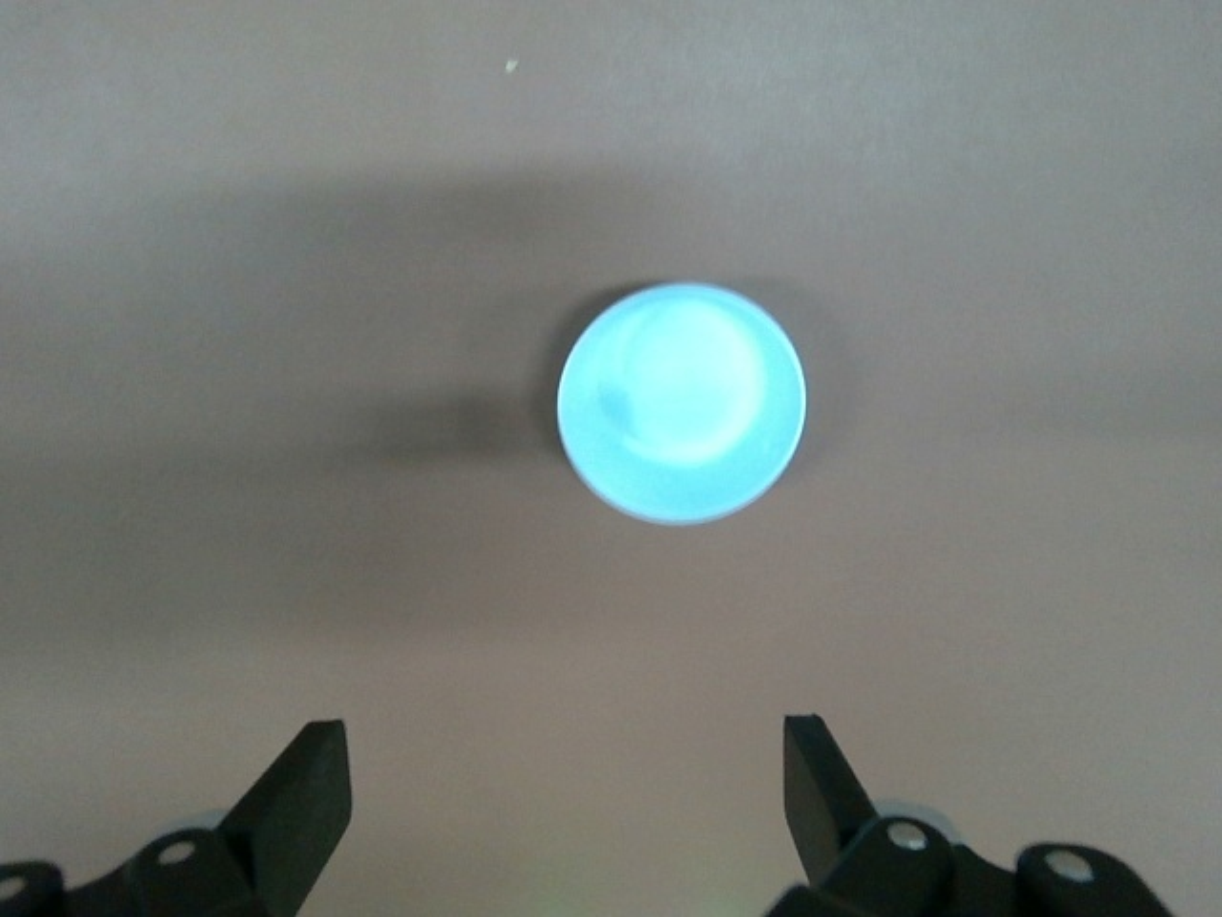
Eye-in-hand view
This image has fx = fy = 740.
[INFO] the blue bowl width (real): 12 centimeters.
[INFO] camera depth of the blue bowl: 40 centimeters.
